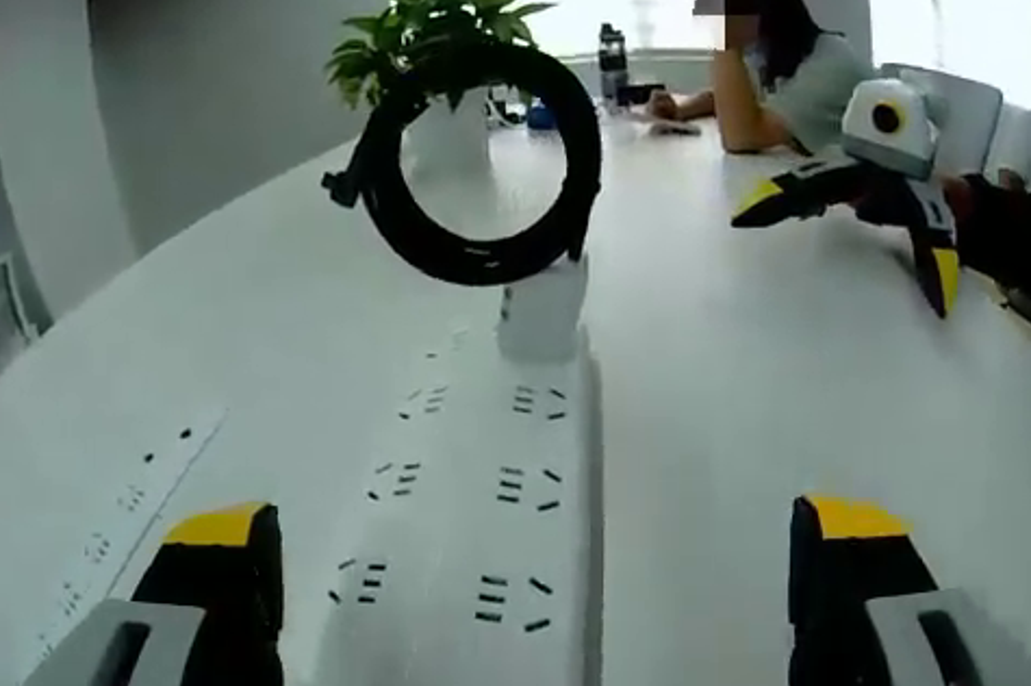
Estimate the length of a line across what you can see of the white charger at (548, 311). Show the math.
Actual span ≈ 3.6 cm
Endpoints: (500, 311), (580, 311)
Apparent span = 580 - 500 = 80 px
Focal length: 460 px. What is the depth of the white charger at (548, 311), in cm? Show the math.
Depth = focal length * actual span / apparent span = 460 * 3.6 / 80 = 20.7 cm
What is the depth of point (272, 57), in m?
1.91
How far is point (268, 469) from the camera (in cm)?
20.3
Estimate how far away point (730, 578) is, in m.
0.13
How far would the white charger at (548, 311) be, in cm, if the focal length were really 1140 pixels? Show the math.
Depth = focal length * actual span / apparent span = 1140 * 3.6 / 80 = 51.3 cm
